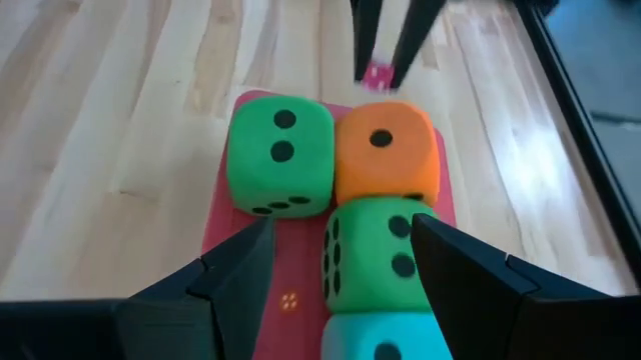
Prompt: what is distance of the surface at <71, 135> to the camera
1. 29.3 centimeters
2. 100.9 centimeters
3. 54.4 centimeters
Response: 1

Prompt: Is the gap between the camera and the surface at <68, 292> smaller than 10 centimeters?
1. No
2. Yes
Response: 1

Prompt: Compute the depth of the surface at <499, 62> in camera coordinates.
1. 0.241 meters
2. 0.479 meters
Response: 2

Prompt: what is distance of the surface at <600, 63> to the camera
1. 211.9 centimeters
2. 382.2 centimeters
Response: 1

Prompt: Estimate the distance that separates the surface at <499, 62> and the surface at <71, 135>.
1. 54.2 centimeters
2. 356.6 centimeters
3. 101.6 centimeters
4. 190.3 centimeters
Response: 1

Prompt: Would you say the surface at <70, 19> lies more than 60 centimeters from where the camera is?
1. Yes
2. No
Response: 2

